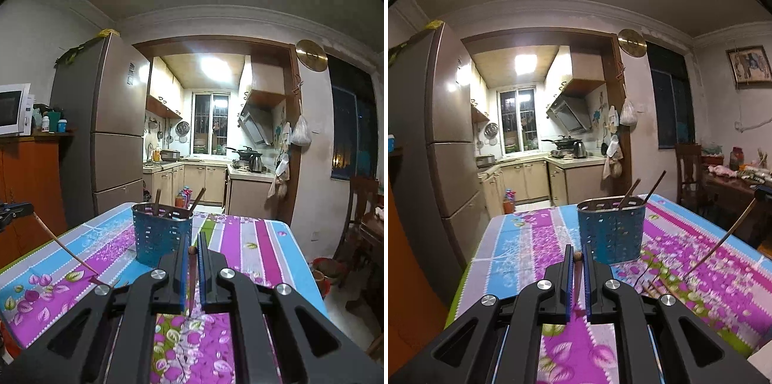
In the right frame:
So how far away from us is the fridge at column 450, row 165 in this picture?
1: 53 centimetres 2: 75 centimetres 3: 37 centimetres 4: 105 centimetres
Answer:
2
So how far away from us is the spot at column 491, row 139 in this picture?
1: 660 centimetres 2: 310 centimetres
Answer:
2
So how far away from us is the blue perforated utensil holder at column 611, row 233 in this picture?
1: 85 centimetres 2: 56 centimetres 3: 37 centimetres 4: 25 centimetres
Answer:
3
